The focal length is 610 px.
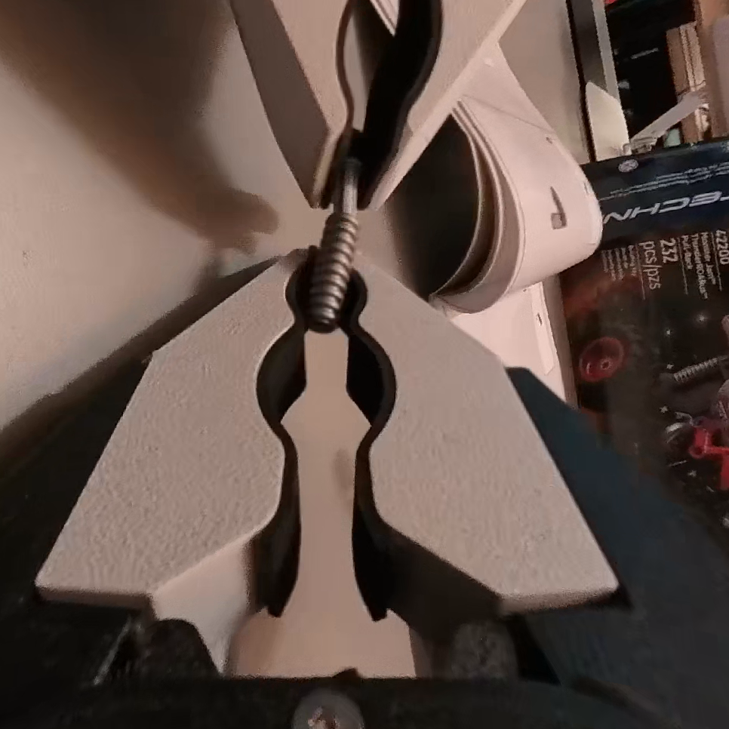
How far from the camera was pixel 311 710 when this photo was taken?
5.5 cm

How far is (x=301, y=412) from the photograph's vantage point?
0.155 meters

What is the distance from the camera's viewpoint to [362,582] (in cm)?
8.4

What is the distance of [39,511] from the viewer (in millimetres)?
71

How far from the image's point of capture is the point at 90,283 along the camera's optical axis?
10.7cm

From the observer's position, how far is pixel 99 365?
0.354ft

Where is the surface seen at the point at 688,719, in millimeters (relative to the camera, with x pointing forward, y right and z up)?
(59, 28, -31)

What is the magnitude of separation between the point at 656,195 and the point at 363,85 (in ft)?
0.763

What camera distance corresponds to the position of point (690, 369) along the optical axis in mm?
329

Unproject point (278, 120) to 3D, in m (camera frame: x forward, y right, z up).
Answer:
(0.111, -0.017, 0.047)

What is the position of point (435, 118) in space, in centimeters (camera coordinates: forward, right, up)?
(11.6, 1.3, 4.9)

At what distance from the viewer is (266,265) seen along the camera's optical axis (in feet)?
0.483

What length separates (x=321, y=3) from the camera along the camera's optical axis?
93 millimetres
